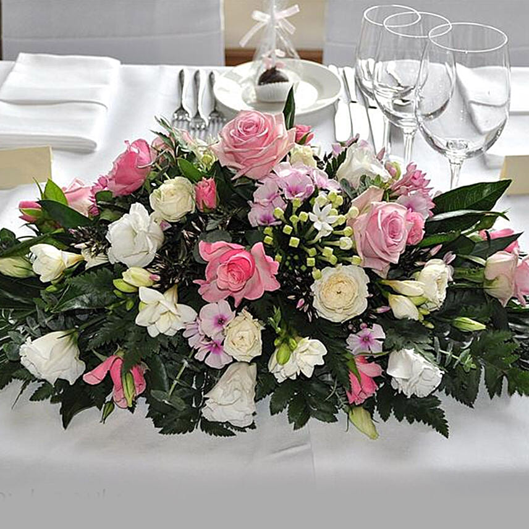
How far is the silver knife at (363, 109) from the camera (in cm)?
159.6
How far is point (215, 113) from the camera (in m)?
1.59
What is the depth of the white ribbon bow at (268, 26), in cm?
178.8
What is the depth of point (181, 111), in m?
1.59
